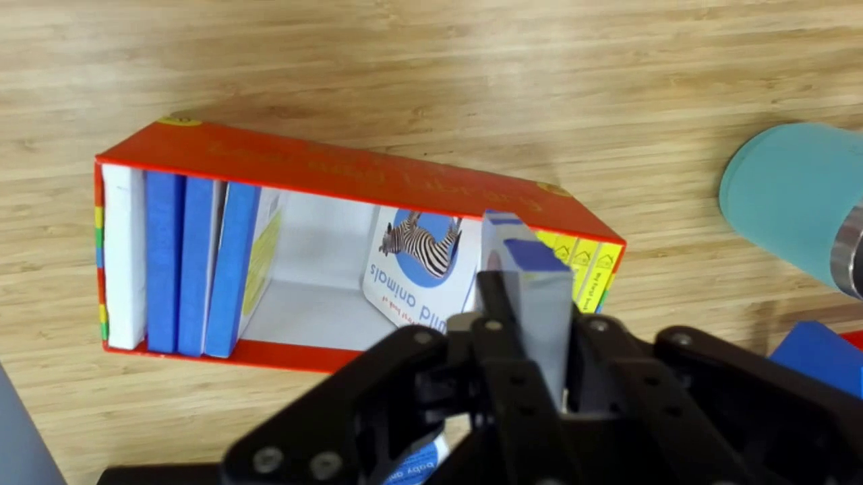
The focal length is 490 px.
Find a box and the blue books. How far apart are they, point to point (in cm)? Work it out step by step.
Box: at (350, 176), depth ~ 26.2 cm
Blue books: at (165, 269), depth ~ 24.5 cm
Gap in the image plane ~ 10.1 cm
Depth gap = 26.2 - 24.5 = 1.7 cm
Distance = sqrt(gap in the image plane**2 + depth gap**2) = sqrt(10.1**2 + 1.7**2) = 10.2 cm
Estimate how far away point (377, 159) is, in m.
0.307
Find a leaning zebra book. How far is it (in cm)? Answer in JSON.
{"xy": [421, 269], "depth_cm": 31.1}
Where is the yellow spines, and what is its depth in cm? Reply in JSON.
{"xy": [601, 270], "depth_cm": 27.3}
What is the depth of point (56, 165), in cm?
30.4
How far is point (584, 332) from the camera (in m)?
0.125
